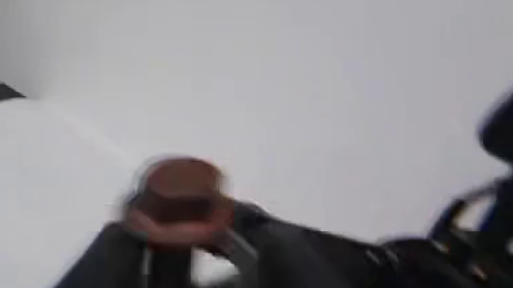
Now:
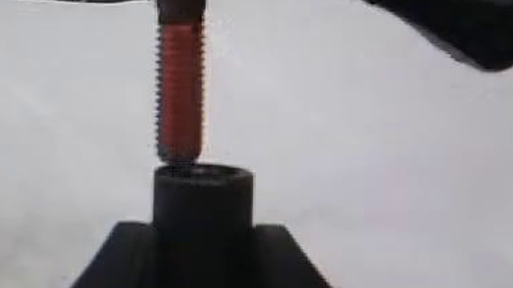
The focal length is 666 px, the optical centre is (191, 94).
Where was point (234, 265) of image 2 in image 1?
moved
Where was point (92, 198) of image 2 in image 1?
out of view
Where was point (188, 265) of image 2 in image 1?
moved
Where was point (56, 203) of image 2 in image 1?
out of view
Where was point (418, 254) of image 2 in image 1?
out of view
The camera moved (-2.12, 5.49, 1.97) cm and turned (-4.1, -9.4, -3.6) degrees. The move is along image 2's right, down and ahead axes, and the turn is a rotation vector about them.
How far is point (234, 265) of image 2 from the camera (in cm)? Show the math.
Match in image 1: it moved, so can't triangulate
Depth by eye ≈ 11.2 cm
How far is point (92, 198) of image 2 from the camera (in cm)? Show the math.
Match in image 1: out of view, so can't triangulate
Depth by eye ≈ 43.0 cm
